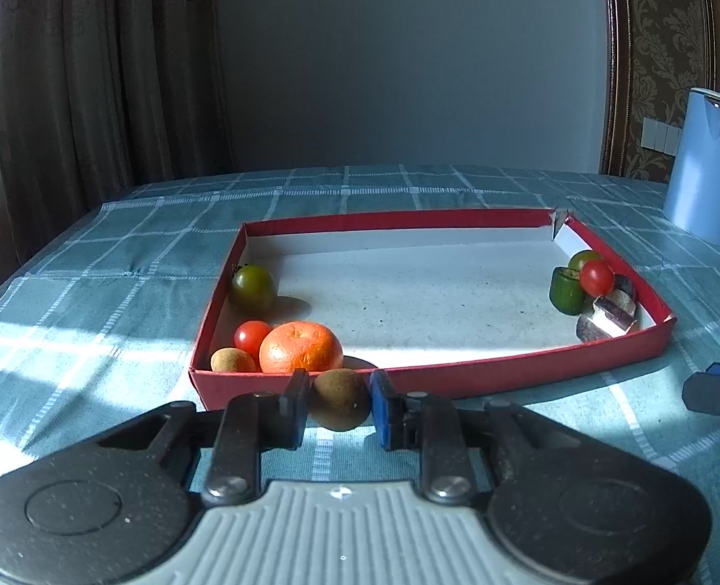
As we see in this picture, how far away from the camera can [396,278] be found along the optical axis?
300 mm

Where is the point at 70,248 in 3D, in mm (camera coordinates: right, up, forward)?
(-367, 54, 381)

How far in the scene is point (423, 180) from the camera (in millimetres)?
546

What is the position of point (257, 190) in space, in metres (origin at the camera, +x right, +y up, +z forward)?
(-0.138, 0.138, 0.492)

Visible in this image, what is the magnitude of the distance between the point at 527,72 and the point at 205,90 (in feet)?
3.347

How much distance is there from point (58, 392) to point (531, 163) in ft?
3.999

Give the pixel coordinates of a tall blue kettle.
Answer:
(708, 165)

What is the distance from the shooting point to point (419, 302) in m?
0.276

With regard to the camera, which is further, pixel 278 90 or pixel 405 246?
pixel 278 90

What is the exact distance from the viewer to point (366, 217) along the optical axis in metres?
0.336

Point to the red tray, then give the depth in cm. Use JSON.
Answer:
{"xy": [453, 377], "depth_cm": 18.6}

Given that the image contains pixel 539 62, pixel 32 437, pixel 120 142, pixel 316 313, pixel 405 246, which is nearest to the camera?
pixel 32 437

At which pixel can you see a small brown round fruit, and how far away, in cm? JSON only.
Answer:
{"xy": [339, 406], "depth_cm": 12.5}

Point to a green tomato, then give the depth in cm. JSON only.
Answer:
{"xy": [253, 288], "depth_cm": 24.8}

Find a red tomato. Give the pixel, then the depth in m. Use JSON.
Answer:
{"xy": [250, 336], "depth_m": 0.212}

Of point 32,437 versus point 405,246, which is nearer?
point 32,437

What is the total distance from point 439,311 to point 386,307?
0.038m

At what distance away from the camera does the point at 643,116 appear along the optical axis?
2.519ft

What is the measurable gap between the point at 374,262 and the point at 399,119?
92.9 cm

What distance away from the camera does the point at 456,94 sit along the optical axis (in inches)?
39.62

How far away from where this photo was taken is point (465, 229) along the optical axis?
348 millimetres

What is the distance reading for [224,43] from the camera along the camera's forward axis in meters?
1.031
